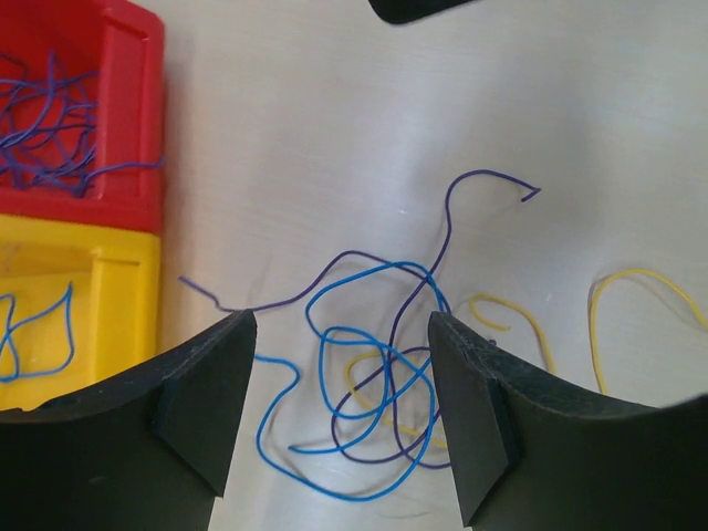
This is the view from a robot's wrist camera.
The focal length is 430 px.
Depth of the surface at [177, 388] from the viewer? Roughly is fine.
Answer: 87 millimeters.
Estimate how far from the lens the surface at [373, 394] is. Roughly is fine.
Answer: 220 millimeters.
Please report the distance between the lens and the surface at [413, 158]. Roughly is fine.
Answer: 234 millimeters.
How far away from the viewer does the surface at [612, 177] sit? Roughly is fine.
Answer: 218 millimeters.
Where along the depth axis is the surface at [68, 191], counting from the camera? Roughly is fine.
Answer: 242 millimeters.
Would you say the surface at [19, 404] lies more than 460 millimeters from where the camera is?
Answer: No.
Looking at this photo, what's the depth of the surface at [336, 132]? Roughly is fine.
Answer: 241 millimeters.
